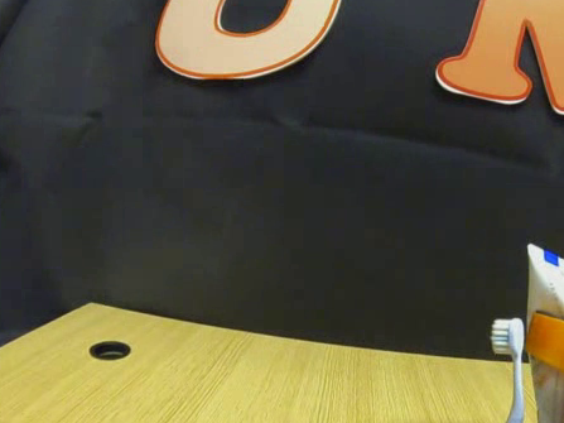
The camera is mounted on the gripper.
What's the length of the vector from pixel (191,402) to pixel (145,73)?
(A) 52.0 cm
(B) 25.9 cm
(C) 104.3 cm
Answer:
A
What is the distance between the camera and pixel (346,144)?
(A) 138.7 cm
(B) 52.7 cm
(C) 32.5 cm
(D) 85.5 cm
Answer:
B
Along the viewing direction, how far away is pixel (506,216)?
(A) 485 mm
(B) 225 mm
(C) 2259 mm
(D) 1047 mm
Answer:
A
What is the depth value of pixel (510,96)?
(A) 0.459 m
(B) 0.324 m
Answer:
A
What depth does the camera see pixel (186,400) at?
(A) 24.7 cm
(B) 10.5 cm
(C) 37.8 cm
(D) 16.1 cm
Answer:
C
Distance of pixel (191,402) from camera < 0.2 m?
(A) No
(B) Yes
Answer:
A
